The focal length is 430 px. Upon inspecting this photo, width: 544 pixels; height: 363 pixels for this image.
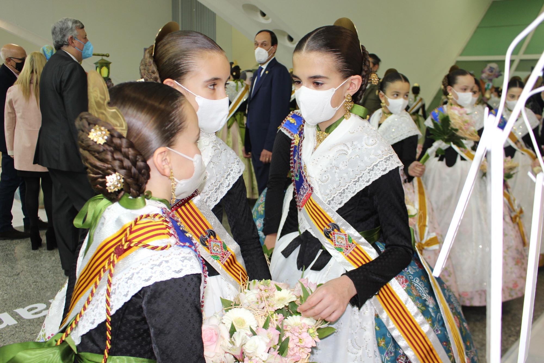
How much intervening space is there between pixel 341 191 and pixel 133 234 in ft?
2.25

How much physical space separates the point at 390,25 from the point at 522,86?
325cm

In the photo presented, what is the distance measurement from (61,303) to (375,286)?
81 centimetres

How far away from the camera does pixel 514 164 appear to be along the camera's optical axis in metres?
2.95

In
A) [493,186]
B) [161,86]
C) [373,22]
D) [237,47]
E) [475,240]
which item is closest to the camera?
[493,186]

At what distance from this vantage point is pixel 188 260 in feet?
2.60

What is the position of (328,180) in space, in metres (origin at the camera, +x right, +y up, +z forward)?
(0.17, 0.00, 1.32)

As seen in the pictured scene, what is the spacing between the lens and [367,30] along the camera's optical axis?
6.29m

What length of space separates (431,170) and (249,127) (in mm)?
1853

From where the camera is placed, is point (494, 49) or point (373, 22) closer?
point (373, 22)

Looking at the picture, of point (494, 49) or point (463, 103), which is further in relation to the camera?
point (494, 49)

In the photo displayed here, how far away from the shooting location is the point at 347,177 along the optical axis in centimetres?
128

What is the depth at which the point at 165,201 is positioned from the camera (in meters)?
0.88

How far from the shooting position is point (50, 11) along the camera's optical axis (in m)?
6.78

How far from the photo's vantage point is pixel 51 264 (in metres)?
3.14

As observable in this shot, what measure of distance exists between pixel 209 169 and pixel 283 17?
4482 millimetres

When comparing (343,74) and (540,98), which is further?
(540,98)

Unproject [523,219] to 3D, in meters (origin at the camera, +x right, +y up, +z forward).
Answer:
(2.09, -0.31, 3.56)

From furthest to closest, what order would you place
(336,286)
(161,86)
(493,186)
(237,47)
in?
(237,47) → (336,286) → (161,86) → (493,186)

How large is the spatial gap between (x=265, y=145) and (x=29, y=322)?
2.29 m

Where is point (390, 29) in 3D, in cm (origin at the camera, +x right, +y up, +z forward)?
(188, 240, 680)

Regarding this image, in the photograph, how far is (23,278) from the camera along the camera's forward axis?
287cm

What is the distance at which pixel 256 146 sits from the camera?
421 cm
